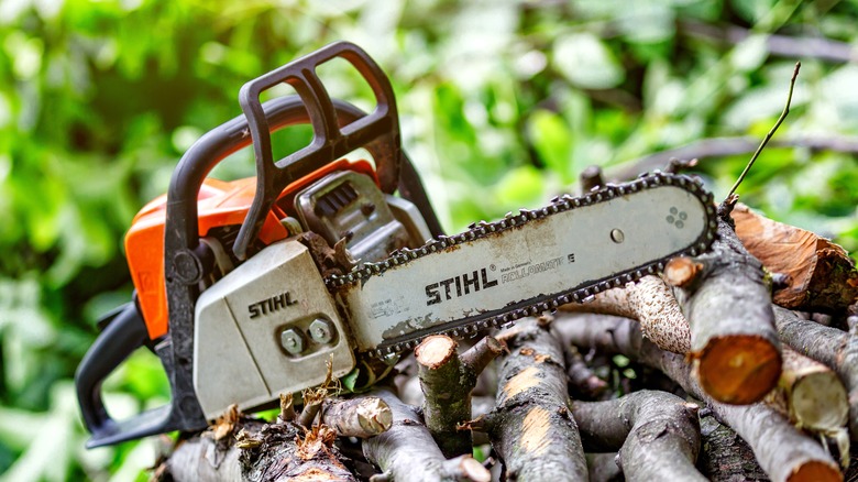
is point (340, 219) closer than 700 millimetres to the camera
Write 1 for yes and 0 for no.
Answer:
0
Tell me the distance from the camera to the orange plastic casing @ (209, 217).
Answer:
1106 millimetres
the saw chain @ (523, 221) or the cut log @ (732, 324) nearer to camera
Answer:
the cut log
